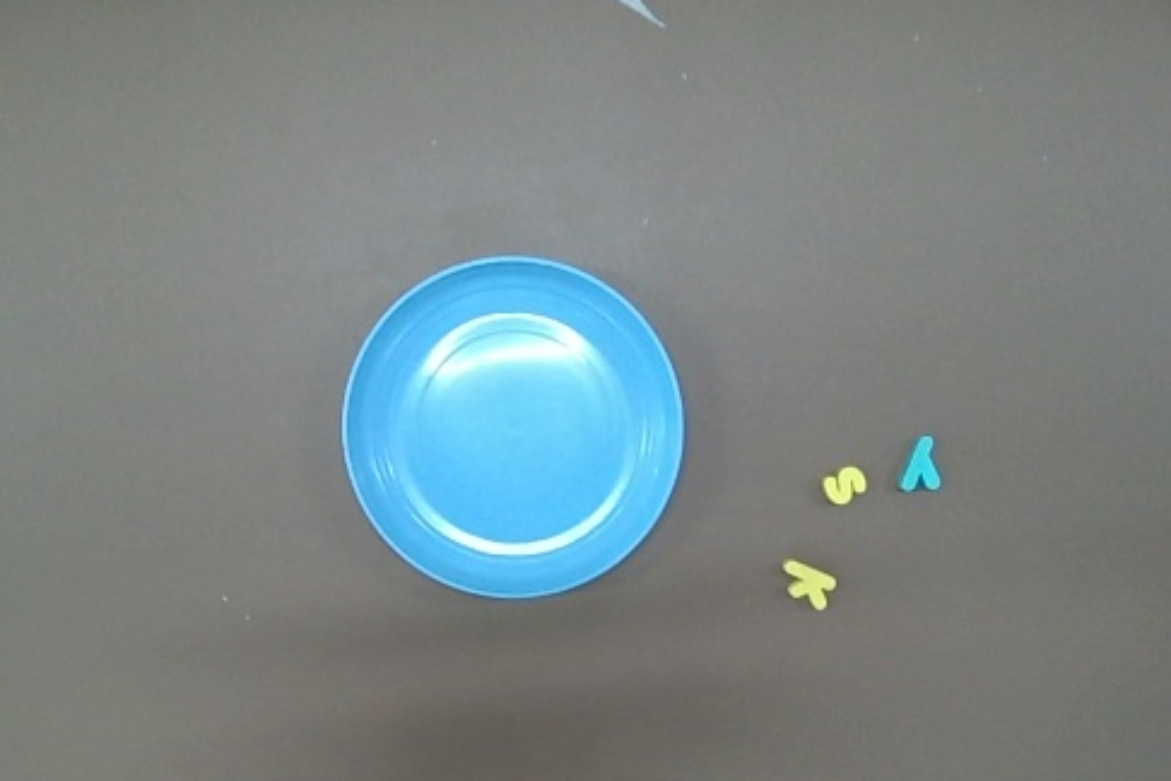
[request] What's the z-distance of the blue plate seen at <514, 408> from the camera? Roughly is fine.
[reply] The blue plate seen at <514, 408> lies at roughly 56 cm from the camera.
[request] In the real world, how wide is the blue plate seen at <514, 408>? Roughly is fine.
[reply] From the image, the width of the blue plate seen at <514, 408> is estimated at 20 cm.
